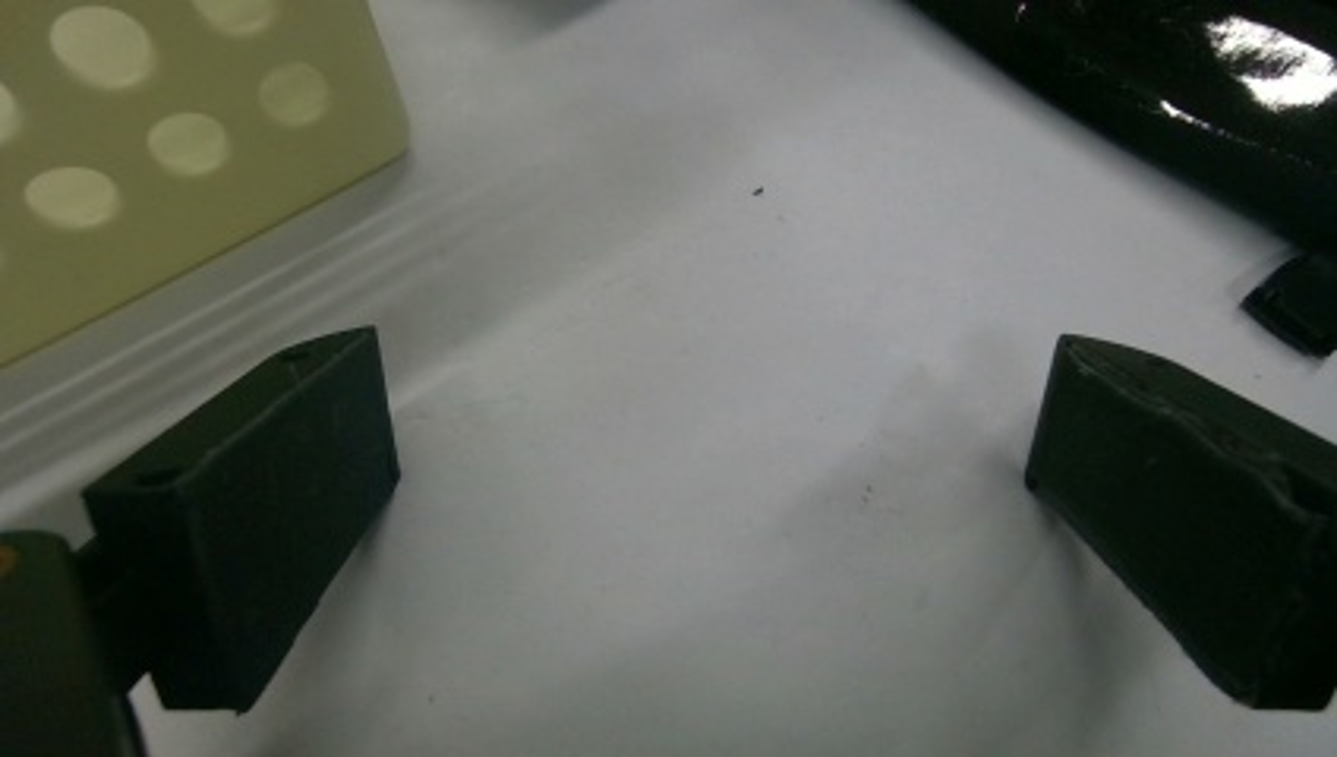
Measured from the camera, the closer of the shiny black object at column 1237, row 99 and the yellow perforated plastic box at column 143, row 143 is the yellow perforated plastic box.
